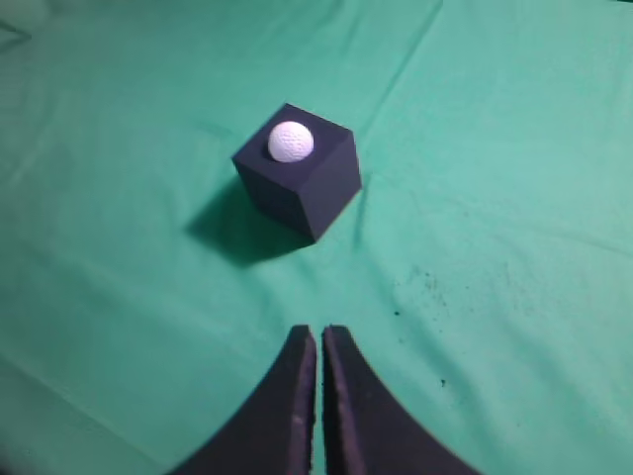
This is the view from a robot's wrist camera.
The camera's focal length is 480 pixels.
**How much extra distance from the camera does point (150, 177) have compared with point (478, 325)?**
171 millimetres

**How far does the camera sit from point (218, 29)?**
720 millimetres

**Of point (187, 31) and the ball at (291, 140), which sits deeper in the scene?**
point (187, 31)

